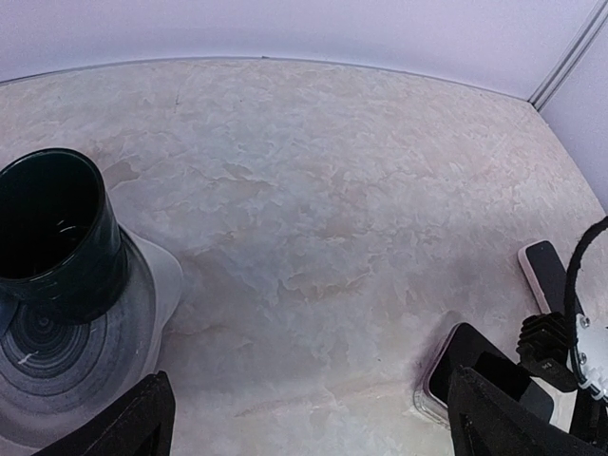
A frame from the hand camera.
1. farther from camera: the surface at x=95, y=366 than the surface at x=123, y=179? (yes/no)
no
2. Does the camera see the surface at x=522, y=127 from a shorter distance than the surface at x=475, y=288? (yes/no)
no
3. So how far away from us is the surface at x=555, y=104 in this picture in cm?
60.9 cm
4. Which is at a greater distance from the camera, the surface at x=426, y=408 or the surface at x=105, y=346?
the surface at x=426, y=408
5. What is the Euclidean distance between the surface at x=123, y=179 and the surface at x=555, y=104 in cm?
87.2 cm
